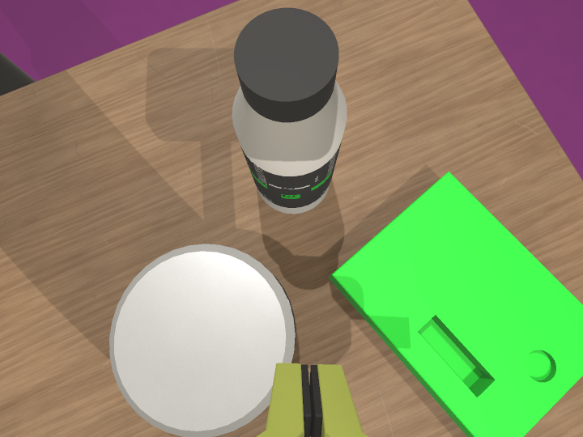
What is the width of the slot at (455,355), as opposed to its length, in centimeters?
1.2 centimetres
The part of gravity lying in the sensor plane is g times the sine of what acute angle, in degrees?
12 deg
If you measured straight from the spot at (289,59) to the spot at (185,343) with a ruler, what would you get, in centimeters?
12.7 centimetres
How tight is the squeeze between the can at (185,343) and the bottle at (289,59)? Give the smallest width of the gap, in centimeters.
3.1 centimetres
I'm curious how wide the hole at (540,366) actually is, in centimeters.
1.4 centimetres
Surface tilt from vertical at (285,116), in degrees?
0 deg
